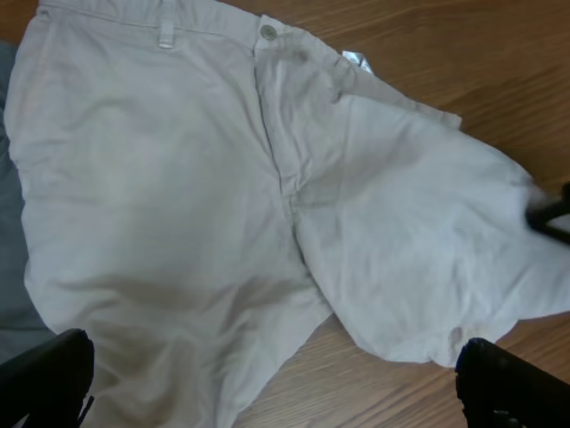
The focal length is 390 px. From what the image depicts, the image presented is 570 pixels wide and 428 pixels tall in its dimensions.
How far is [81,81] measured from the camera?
0.374 metres

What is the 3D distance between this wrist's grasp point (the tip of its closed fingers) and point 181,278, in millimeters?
310

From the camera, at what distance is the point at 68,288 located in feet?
1.131

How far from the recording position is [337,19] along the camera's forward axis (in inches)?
16.21

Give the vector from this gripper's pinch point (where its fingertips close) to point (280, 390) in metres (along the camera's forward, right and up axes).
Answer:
(0.306, -0.002, -0.150)

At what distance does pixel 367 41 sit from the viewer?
1.367ft

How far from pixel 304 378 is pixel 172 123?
29.7cm

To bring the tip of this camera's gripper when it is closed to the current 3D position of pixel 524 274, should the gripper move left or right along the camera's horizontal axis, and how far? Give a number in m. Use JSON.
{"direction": "right", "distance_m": 0.213}

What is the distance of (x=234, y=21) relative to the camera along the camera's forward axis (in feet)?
1.299

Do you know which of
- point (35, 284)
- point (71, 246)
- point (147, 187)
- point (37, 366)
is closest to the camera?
point (37, 366)

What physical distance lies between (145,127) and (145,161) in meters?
0.033

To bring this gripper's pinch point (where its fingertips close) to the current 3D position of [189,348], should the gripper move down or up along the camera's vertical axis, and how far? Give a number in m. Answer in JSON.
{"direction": "down", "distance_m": 0.102}

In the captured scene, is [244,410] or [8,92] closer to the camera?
[8,92]

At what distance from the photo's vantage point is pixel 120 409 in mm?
376

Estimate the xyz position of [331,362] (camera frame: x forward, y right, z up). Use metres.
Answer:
(0.409, 0.049, -0.157)

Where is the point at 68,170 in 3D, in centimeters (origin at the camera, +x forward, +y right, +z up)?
(36.4, -20.8, 4.2)

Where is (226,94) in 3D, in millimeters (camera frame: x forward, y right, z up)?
(394, -61, 122)

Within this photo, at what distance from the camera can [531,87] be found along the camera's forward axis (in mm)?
445

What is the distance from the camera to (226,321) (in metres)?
0.393

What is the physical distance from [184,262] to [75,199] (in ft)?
0.393

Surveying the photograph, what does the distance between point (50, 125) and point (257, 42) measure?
0.715 ft

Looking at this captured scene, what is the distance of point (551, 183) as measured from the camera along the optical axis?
0.448 meters

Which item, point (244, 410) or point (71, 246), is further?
point (244, 410)

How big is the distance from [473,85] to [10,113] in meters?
0.464

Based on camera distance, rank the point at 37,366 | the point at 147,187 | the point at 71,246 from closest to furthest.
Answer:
the point at 37,366 → the point at 71,246 → the point at 147,187

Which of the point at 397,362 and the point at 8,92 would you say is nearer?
the point at 8,92

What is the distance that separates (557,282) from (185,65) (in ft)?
1.322
